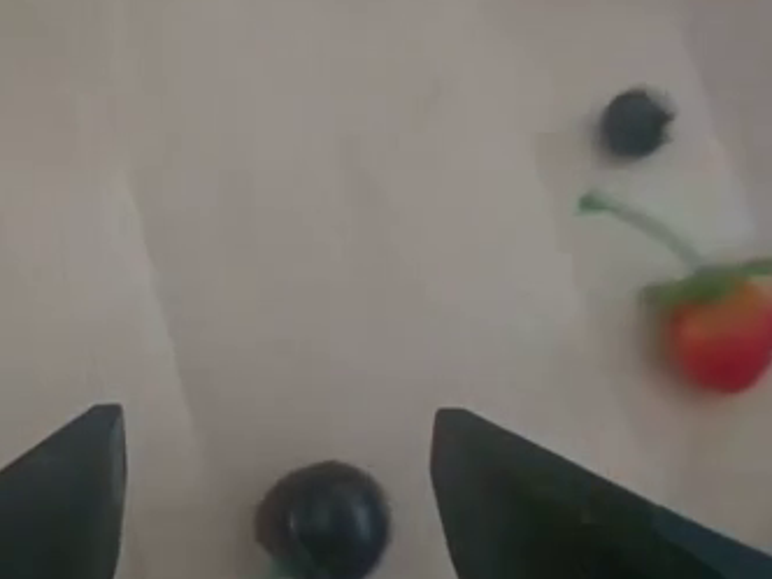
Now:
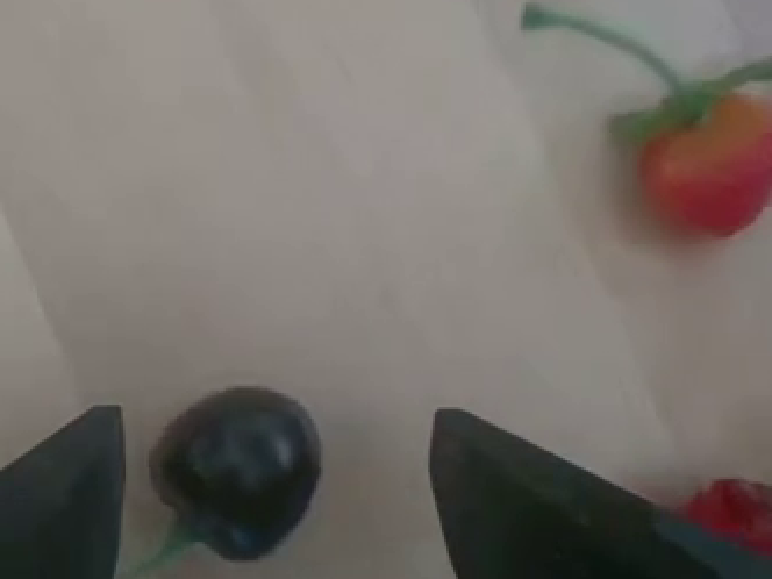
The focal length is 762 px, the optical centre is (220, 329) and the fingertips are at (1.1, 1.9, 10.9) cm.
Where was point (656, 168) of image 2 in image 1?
[679, 334]
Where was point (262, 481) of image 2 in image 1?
[342, 536]
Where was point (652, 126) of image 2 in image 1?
[676, 300]
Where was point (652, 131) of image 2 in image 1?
[676, 304]
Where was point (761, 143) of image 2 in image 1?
[764, 323]
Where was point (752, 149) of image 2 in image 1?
[756, 328]
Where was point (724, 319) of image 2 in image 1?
[728, 461]
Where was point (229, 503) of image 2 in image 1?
[315, 553]
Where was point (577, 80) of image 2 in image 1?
[617, 256]
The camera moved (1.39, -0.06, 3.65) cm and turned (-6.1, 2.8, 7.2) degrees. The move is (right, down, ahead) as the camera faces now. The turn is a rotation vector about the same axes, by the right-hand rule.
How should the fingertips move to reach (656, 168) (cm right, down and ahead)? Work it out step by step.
In image 1: (679, 334)
Lens distortion: small
With the camera's turn undone = (679, 334) rotated by (6.1, -2.8, -7.2) degrees = (626, 199)
Parallax in y = 199 − 168 = 31 px
Pixels from centre = 199 − 329 = -130 px
Depth = (focal length × move down − pixels from centre × move ahead) / parallax = (762 × (-0.06) − (-130) × 3.65) / 31 = (-45.72 − (-474.5)) / 31 = 428.78 / 31 = 13.8 cm
Right of the camera = (x − centre x) × depth / focal length = (656 − 220) × 13.8 / 762 = 7.9 cm
Down from the camera = (y − centre y) × depth / focal length = (168 − 329) × 13.8 / 762 = -2.9 cm
From the fingertips = (right, down, depth) − fingertips = (7.9, -2.9, 13.8) − (1.1, 1.9, 10.9) = (6.8, -4.8, 2.9) cm
Between the fingers? no
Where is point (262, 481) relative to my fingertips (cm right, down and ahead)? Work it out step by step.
In image 1: (342, 536)
Lens distortion: small
With the camera's turn undone = (342, 536) rotated by (6.1, -2.8, -7.2) degrees = (321, 436)
Parallax in x = 321 − 262 = 59 px
Pixels from centre = 321 − 220 = 101 px
Depth = (focal length × move right − pixels from centre × move ahead) / parallax = (762 × 1.39 − 101 × 3.65) / 59 = (1059.18 − 368.65) / 59 = 690.53 / 59 = 11.7 cm
Right of the camera = (x − centre x) × depth / focal length = (262 − 220) × 11.7 / 762 = 0.6 cm
Down from the camera = (y − centre y) × depth / focal length = (481 − 329) × 11.7 / 762 = 2.3 cm
From the fingertips = (right, down, depth) − fingertips = (0.6, 2.3, 11.7) − (1.1, 1.9, 10.9) = (-0.5, 0.4, 0.8) cm
Between the fingers? maybe
